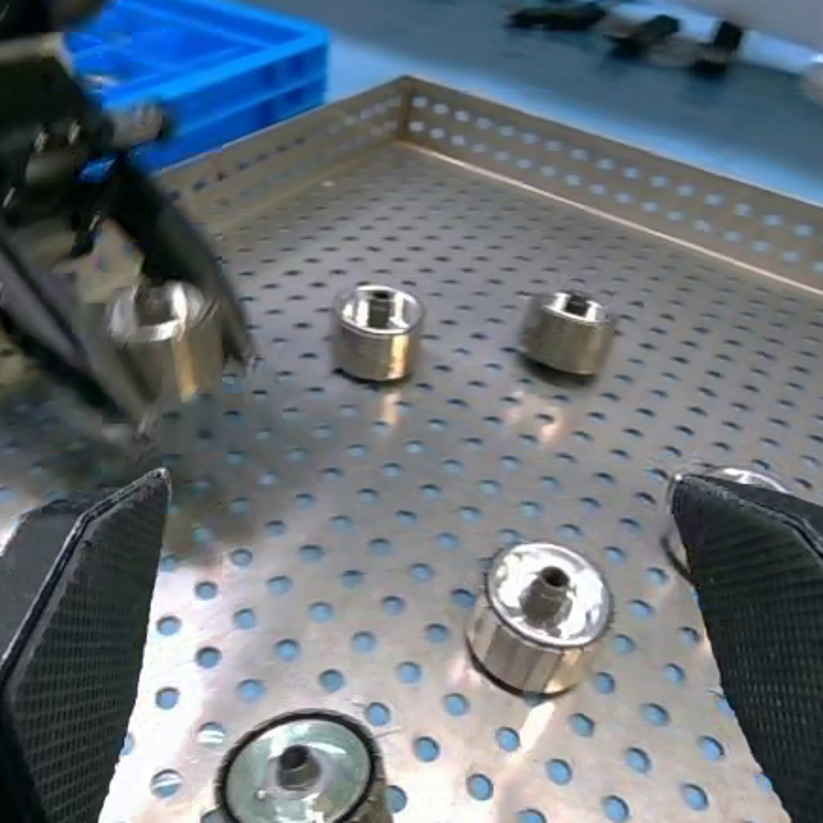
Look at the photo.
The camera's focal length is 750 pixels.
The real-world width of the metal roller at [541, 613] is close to 3.2 cm.
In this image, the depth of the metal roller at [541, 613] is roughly 19.4 cm.
